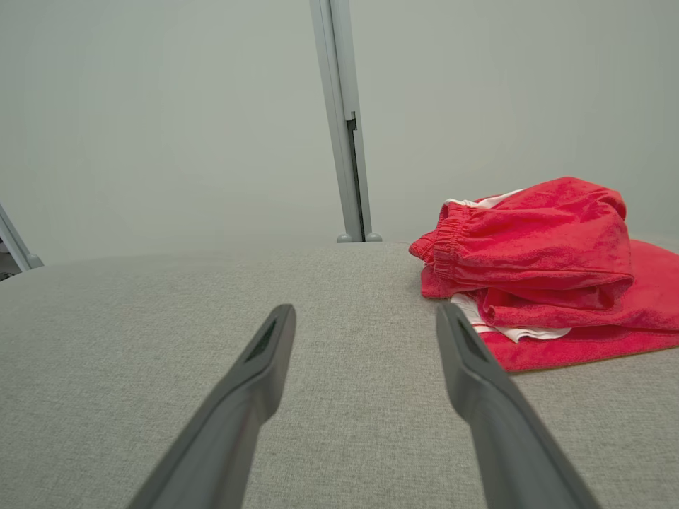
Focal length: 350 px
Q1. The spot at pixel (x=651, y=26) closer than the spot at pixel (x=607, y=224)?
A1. No

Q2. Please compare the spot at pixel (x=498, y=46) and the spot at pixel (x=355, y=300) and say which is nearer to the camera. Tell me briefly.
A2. The spot at pixel (x=355, y=300) sits closer.

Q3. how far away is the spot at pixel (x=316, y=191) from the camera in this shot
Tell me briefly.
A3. The camera is 32.3 inches from the spot at pixel (x=316, y=191).

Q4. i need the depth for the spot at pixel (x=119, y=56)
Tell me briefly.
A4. I'd say 29.9 inches.

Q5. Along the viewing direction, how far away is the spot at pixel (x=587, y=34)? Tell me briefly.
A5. 23.2 inches or so.

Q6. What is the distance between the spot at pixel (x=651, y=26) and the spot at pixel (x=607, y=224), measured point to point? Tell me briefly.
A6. Somewhere around 23.6 inches.

